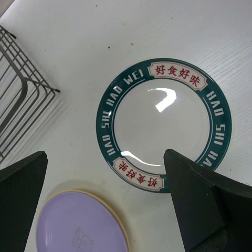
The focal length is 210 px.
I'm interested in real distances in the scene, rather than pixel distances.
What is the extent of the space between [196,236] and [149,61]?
264 mm

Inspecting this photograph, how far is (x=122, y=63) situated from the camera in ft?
1.175

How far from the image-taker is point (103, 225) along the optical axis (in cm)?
36.6

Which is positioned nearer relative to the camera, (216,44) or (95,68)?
(216,44)

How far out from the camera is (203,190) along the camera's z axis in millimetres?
87

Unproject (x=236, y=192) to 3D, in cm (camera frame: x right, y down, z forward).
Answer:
(3.8, 2.3, 7.3)

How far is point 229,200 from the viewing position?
0.068m

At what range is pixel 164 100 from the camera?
326 millimetres

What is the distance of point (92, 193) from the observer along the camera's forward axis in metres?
0.381

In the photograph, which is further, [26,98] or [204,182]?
[26,98]

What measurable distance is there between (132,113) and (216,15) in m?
0.189

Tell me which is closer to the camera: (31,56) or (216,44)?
(216,44)

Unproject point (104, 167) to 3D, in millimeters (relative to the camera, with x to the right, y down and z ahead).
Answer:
(-40, 74, 373)

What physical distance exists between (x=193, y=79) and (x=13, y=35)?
39.7 cm

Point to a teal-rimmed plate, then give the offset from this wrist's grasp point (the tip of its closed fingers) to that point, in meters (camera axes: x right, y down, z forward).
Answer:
(164, 123), offset (0.075, -0.024, 0.180)

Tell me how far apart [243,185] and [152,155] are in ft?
0.833

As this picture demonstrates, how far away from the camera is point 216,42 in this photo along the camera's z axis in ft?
1.013

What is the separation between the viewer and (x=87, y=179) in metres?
0.386
